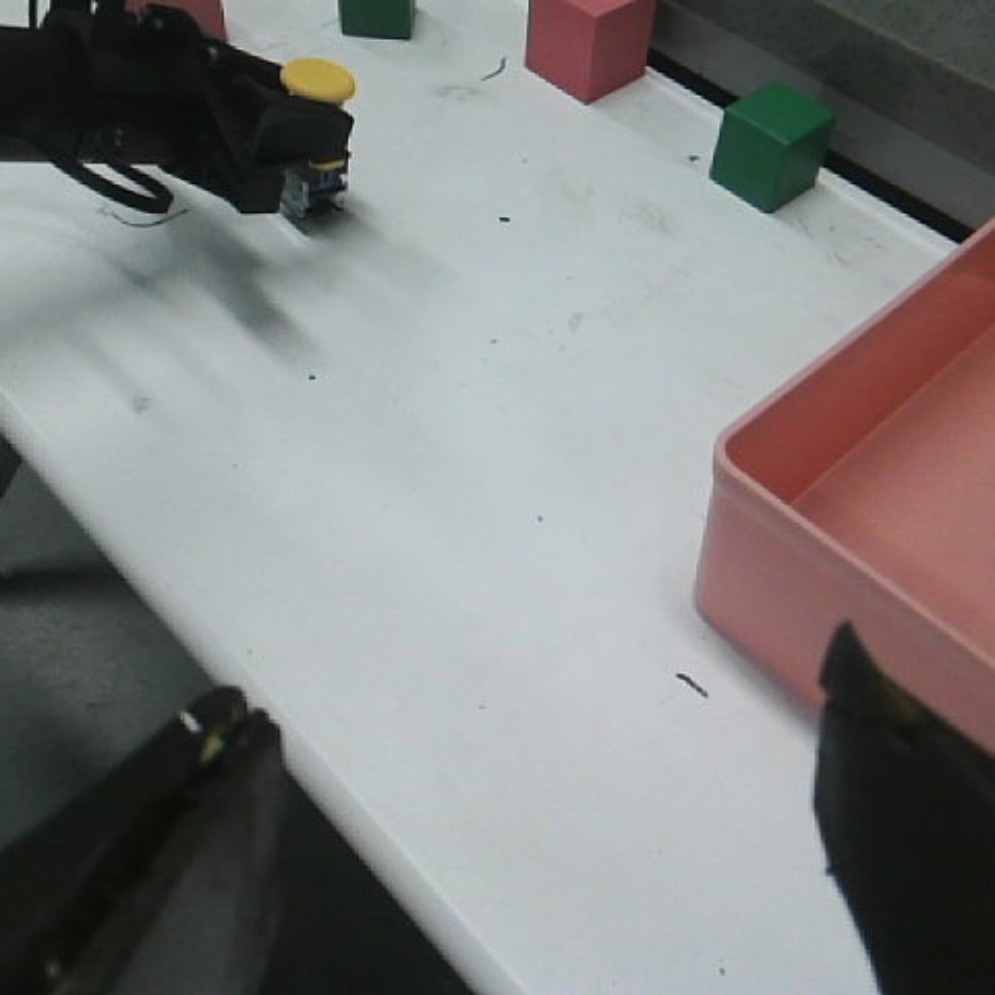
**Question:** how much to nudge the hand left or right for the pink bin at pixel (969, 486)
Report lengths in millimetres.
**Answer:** Estimate: 208 mm right.

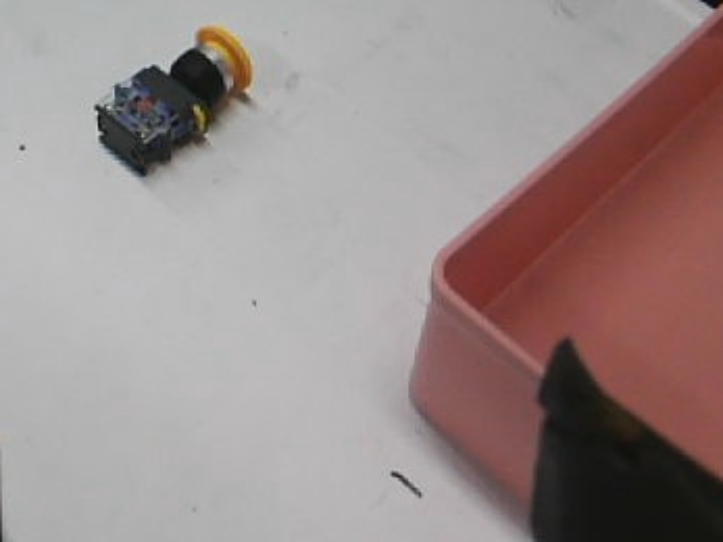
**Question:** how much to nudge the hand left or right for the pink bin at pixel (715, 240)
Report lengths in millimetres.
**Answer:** Estimate: 221 mm right.

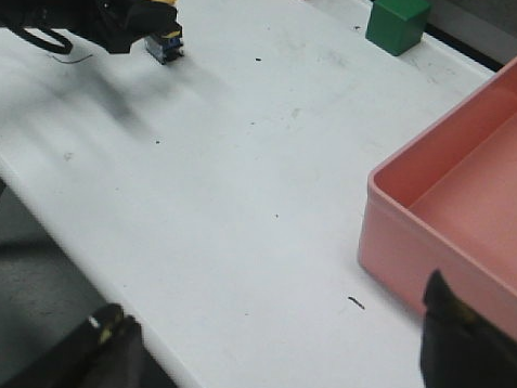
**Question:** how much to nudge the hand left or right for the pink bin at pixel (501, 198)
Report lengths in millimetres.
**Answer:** Estimate: 208 mm right.

